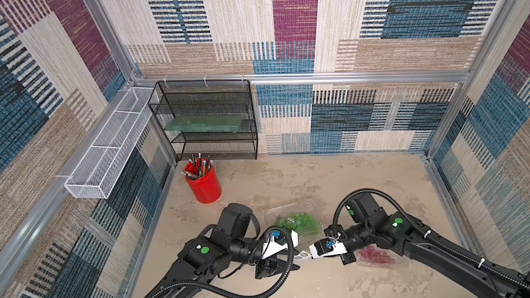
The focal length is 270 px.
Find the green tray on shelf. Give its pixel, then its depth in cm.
(185, 123), 100.0 cm
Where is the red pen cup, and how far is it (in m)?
(201, 177), 0.972 m
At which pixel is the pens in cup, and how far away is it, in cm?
(198, 168), 101.3 cm
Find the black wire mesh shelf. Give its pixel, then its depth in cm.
(197, 117), 109.2 cm
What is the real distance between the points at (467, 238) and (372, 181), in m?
0.41
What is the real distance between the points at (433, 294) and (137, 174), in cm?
109.4
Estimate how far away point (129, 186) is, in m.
0.94
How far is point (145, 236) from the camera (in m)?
1.03
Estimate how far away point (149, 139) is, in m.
1.08
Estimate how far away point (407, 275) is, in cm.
88.4
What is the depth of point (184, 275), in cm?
48.7
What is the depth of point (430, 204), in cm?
107.2
